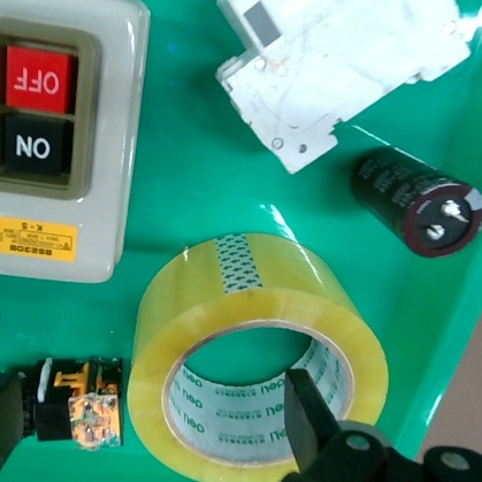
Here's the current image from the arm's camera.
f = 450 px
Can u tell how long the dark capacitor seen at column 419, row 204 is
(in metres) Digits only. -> 0.054
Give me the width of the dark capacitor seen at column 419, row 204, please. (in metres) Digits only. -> 0.029
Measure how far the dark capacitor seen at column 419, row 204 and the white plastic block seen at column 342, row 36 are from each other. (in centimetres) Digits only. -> 6.4
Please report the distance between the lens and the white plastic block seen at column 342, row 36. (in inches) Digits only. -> 5.8
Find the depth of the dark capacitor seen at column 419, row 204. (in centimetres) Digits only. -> 15.6
